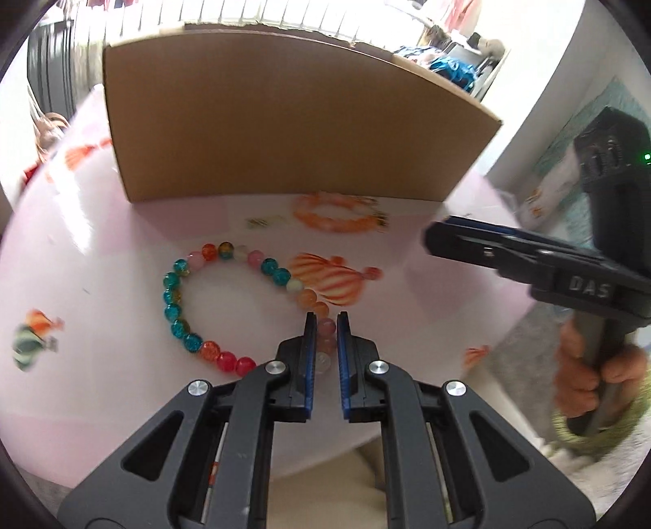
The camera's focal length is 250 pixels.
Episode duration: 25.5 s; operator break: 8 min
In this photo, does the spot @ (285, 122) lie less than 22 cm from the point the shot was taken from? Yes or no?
yes
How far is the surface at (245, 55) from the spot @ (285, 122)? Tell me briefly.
The distance is about 5.1 cm.
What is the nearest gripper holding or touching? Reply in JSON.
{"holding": null, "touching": "beaded bracelet, possibly"}
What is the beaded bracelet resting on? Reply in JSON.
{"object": "beaded bracelet", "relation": "on", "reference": "table with a balloon pattern"}
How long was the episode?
The episode lasted 25.5 s.
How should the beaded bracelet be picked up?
Grip it gently by a few beads and lift slowly so the string isn't overstretched.
